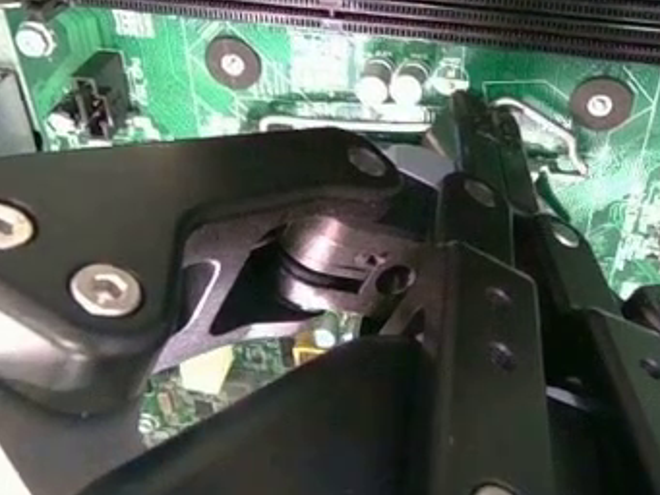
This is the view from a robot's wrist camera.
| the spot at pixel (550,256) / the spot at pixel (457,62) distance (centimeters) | 5.3 |
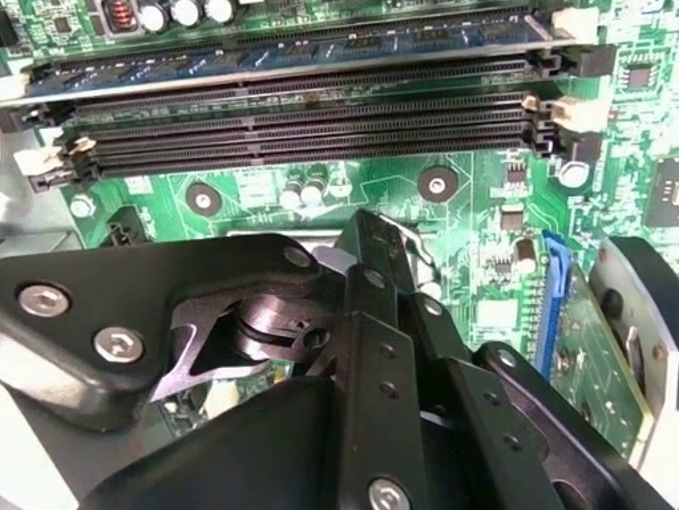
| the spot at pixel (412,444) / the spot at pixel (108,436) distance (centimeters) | 4.2 |
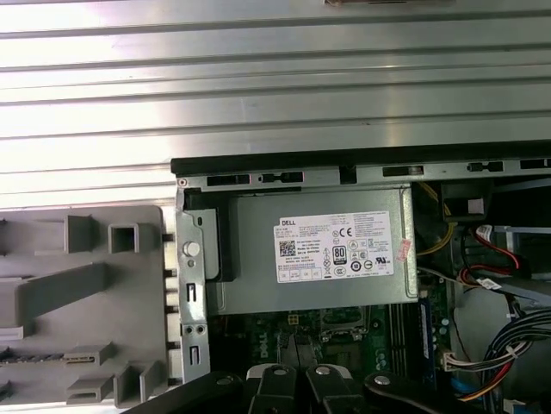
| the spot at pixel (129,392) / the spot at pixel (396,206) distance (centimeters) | 31.8 |
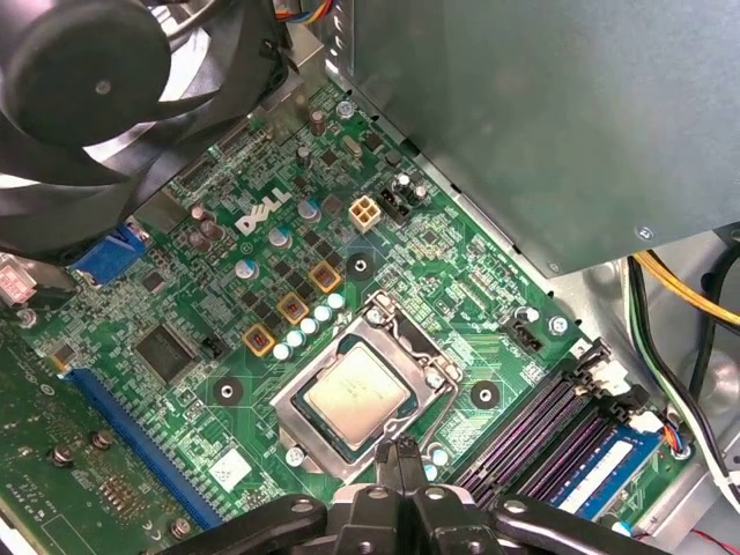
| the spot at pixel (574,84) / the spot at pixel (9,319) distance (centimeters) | 21.0 |
